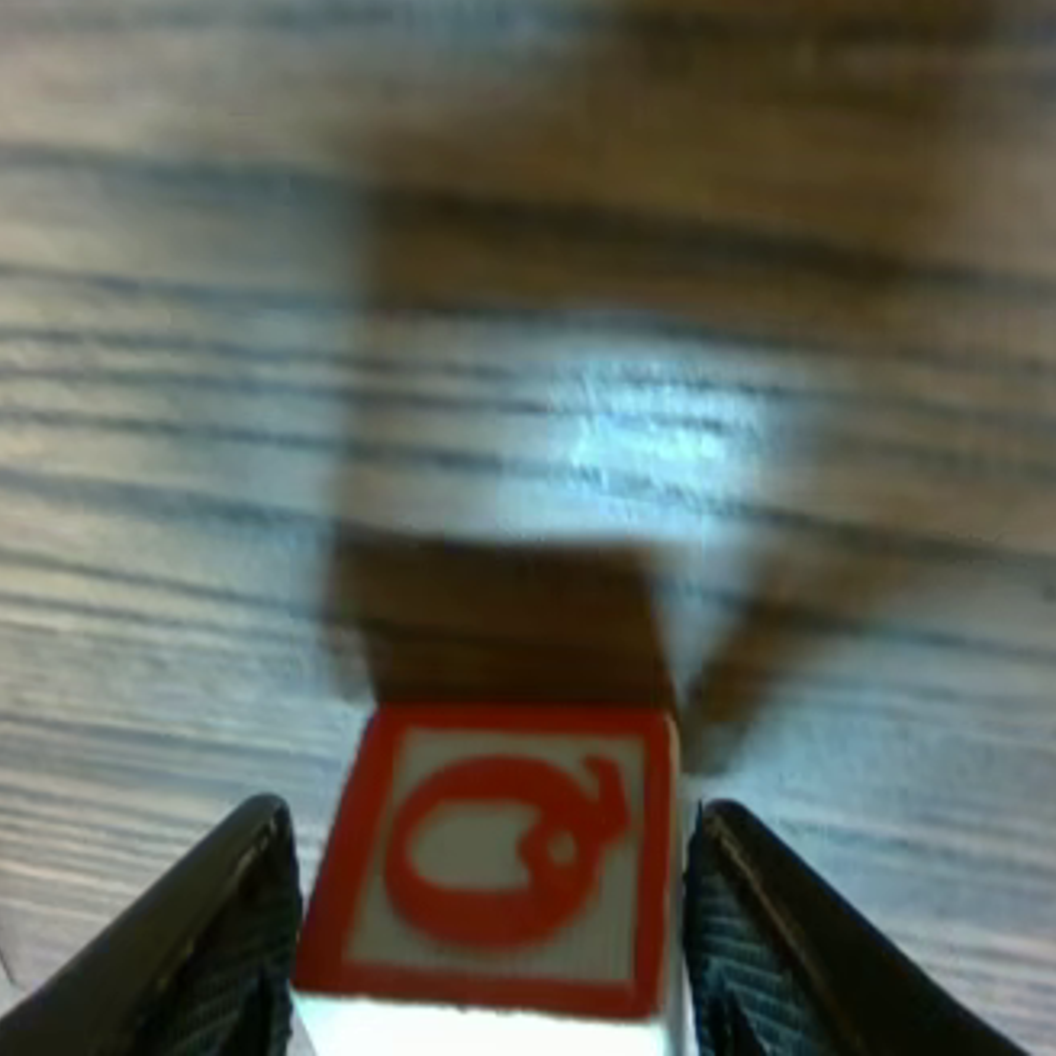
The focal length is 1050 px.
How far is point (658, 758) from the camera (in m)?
0.091
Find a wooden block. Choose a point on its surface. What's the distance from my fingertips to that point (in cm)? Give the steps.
Where the fingertips would meet: pixel (483, 855), depth ≈ 9.5 cm
Wooden block: pixel (490, 906), depth ≈ 8.2 cm
Forward = object depth - fingertip depth = 8.2 - 9.5 = -1.3 cm
Right of the fingertips ≈ 0.1 cm
Down from the fingertips ≈ -0.1 cm
Distance = √(forward² + right² + down²) = √((-1.3)² + 0.1² + (-0.1)²) = 1.3 cm
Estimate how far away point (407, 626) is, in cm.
9.5
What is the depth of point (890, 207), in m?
0.065
